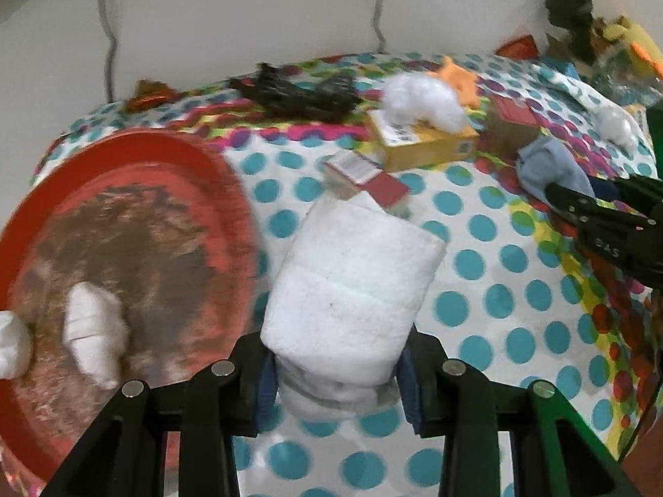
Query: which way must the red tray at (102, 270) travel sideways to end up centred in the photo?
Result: right
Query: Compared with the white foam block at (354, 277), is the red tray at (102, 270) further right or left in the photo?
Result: left
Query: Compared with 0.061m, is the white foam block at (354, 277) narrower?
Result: Yes
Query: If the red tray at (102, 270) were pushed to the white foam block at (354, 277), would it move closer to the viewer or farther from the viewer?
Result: closer
